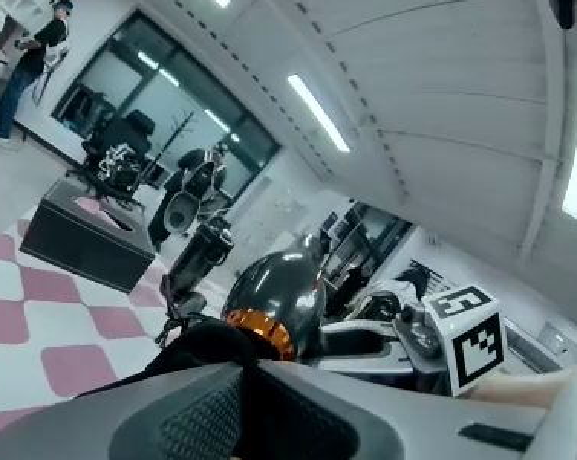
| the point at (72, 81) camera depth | 2.25 meters |
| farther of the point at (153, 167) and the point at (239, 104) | the point at (239, 104) |
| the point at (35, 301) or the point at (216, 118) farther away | the point at (216, 118) |
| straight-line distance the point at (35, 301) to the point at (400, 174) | 3.78 meters |
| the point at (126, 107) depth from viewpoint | 2.87 meters |
